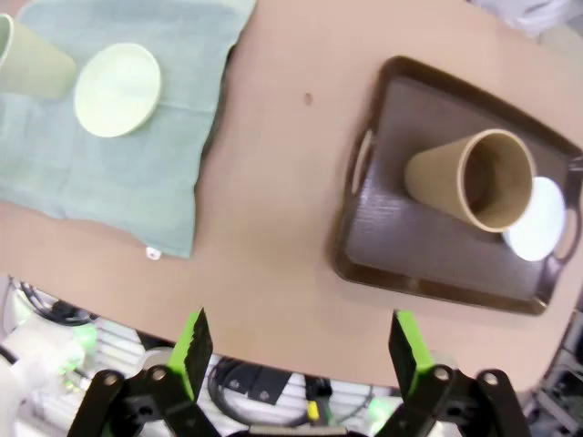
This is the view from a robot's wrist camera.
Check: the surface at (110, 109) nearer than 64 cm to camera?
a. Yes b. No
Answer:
a
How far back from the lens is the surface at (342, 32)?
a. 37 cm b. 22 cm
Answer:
a
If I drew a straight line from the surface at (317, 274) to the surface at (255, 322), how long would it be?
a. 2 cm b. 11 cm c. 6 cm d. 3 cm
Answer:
b
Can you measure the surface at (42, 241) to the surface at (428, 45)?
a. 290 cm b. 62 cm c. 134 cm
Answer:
b
